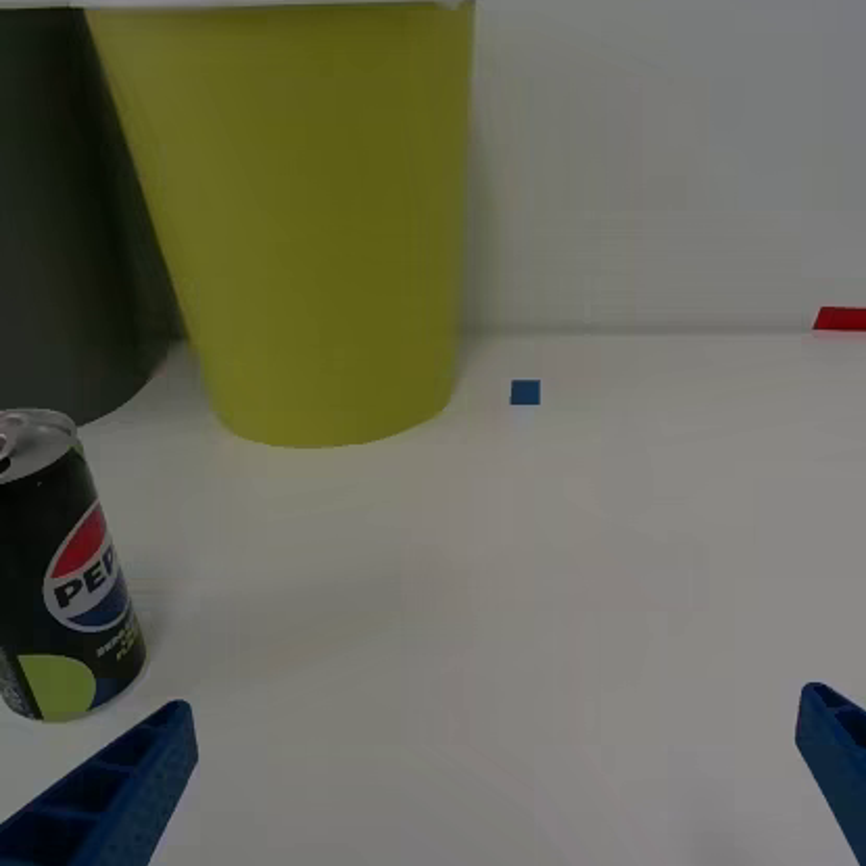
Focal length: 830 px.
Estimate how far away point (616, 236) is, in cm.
59.6
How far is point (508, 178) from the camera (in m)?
0.574
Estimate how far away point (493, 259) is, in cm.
60.6
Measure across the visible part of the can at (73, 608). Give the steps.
Real size ≈ 10.8 cm
Opposite edges: (73, 426), (73, 718)
Size in pixels = 718 - 426 = 292 px
